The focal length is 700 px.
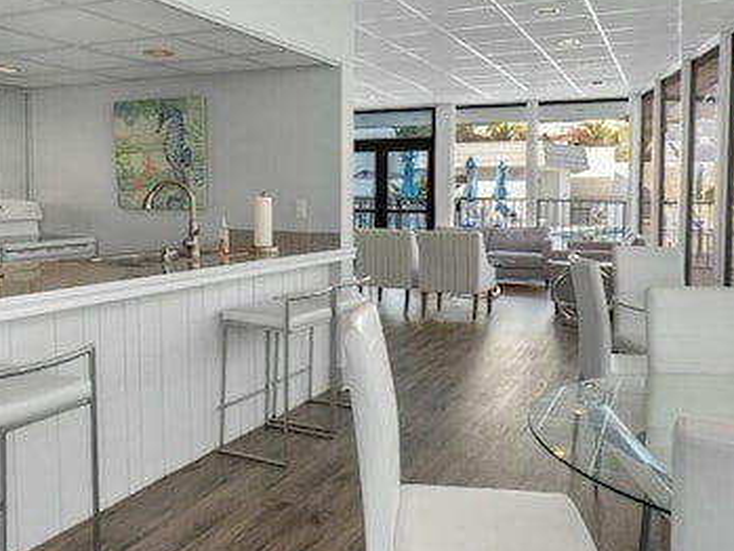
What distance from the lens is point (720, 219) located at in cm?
677

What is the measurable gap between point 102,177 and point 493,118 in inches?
296

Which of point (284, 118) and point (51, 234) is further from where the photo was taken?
point (51, 234)

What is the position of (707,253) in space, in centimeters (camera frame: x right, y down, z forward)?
(340, -24, 723)

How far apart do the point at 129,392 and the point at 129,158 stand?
103 inches

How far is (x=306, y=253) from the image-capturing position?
4.06m

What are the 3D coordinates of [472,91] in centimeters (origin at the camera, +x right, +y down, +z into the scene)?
(147, -261, 981)

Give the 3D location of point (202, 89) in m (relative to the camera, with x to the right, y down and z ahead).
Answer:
(-1.13, -1.28, 4.67)

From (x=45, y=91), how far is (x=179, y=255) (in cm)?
265

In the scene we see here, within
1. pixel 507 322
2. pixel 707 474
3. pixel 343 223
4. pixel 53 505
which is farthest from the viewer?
pixel 507 322

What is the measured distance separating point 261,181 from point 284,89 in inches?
24.5

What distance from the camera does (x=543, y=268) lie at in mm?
9181

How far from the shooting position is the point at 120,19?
3174 mm

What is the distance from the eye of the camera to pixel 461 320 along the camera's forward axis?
7.16 meters

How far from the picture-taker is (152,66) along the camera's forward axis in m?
4.36

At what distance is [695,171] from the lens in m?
7.74

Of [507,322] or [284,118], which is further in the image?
[507,322]

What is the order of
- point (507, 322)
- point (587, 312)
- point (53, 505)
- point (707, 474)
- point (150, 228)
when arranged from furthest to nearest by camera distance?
point (507, 322) > point (150, 228) > point (587, 312) > point (53, 505) > point (707, 474)

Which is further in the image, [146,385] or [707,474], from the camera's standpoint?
[146,385]

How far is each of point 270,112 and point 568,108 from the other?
7.73m

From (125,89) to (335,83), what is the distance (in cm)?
177

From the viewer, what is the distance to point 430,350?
583 centimetres

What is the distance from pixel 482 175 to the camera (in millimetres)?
12216
